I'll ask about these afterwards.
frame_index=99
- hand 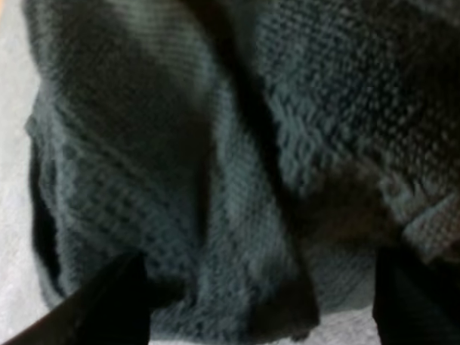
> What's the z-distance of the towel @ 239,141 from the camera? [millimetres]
127 millimeters
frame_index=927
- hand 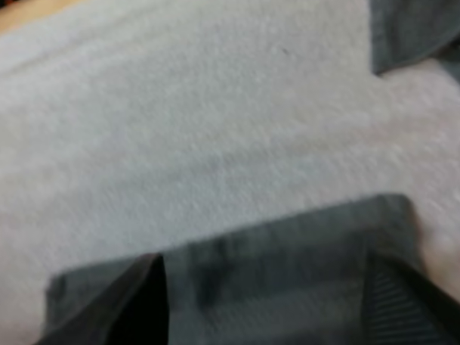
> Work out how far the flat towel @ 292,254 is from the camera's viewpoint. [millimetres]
289 millimeters
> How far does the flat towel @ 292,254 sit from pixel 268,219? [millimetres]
32 millimeters
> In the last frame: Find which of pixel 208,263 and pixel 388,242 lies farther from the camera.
pixel 208,263
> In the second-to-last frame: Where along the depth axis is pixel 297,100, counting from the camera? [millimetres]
113 millimeters
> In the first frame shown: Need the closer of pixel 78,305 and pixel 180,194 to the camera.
pixel 78,305
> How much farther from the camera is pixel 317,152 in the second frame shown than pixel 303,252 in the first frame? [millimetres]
197 millimeters
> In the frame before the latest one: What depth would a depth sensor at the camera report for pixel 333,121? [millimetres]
109 millimeters
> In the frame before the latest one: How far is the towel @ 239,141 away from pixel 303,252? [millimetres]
34 millimeters
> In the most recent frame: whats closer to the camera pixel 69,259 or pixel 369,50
pixel 369,50
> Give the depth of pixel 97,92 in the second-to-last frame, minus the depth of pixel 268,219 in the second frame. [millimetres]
-160 millimeters
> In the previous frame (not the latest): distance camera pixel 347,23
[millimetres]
109 millimeters
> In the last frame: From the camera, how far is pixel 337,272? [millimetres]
272 millimeters
